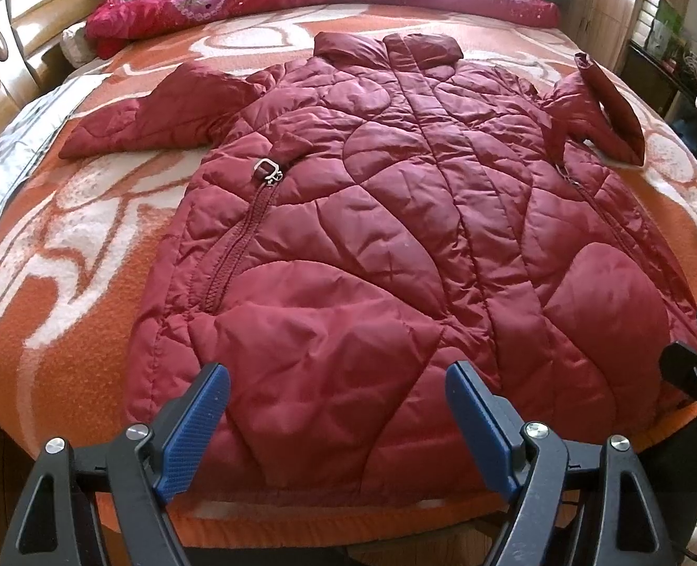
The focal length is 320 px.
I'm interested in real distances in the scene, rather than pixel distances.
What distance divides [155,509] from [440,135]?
1.126 ft

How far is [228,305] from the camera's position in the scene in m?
0.190

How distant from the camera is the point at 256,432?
149mm

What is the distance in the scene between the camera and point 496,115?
1.094 ft

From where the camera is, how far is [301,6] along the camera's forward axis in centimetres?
74.2

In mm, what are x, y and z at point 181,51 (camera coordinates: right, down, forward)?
(-428, -603, 592)

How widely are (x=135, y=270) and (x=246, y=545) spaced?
0.857 feet

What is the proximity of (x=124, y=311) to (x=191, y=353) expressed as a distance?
4.72 inches

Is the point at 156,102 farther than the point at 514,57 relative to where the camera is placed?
No

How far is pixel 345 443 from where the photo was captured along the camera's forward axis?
0.156 meters

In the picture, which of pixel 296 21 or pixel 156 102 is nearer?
pixel 156 102

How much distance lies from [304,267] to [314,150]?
0.424 ft

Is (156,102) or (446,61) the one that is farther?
(446,61)

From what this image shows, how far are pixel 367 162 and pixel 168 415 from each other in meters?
0.248

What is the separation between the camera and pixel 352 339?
0.174m

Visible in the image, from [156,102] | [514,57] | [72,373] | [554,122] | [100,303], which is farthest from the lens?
[514,57]

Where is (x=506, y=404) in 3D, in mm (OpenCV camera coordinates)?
(48, 37, 84)

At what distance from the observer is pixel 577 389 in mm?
164

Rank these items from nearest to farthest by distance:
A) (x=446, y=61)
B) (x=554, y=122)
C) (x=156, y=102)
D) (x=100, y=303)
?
(x=100, y=303), (x=554, y=122), (x=156, y=102), (x=446, y=61)

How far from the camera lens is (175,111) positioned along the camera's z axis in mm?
337

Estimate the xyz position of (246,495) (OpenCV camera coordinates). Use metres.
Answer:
(-0.056, 0.119, 0.145)

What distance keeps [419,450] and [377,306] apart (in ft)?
0.290

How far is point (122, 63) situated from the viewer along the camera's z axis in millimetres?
611
